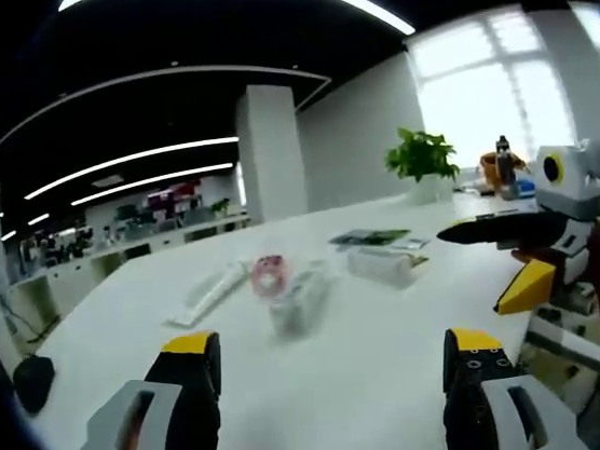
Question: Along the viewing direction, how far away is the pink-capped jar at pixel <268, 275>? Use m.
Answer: 0.28 m.

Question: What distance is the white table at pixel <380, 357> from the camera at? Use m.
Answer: 0.13 m.

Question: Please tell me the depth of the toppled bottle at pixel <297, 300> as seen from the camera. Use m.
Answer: 0.19 m.

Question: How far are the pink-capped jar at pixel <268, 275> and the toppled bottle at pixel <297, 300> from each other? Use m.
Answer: 0.09 m.

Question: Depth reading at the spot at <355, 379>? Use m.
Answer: 0.12 m.

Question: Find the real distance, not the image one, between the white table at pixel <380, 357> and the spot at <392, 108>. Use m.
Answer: 2.96 m.

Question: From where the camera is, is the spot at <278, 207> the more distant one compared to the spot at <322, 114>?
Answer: No.

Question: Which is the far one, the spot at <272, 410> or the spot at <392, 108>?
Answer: The spot at <392, 108>.

